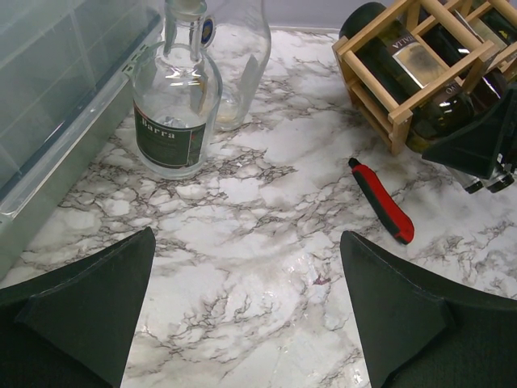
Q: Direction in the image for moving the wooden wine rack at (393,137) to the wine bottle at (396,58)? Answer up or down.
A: up
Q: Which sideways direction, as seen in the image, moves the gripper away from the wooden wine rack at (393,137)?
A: left
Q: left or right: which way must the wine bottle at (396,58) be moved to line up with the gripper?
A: left
